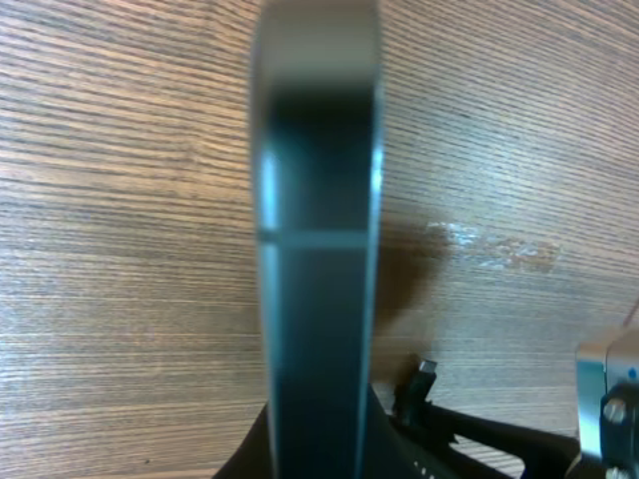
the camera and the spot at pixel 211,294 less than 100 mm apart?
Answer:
no
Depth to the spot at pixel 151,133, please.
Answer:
140 mm
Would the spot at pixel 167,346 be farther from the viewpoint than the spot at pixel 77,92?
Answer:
yes
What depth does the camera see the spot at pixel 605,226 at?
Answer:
230 mm
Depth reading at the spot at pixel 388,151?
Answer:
171 mm
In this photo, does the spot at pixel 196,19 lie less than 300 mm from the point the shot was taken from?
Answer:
yes
